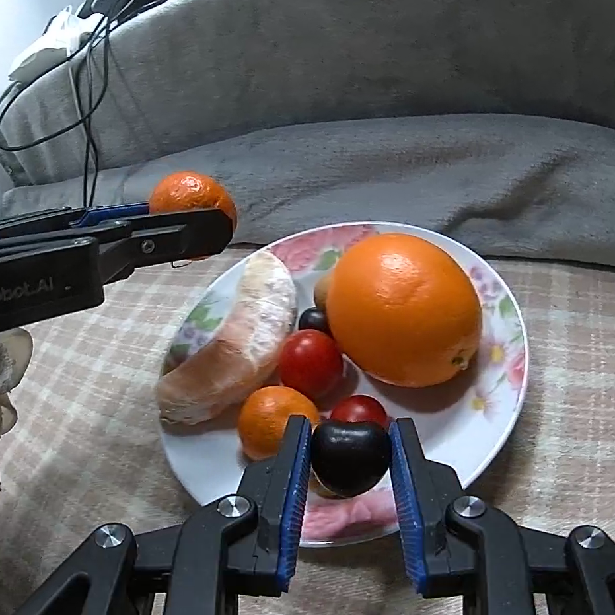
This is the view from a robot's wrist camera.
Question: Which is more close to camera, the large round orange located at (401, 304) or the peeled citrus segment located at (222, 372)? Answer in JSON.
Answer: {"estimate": "large round orange"}

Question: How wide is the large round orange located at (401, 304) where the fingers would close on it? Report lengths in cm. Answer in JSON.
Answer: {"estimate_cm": 6.5}

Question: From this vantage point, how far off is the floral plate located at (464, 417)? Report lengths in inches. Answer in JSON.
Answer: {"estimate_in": 6.3}

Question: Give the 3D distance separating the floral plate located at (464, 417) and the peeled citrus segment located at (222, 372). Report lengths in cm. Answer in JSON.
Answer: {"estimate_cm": 11.1}

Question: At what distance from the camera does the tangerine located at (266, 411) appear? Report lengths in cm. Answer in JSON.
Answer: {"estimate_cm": 16.6}

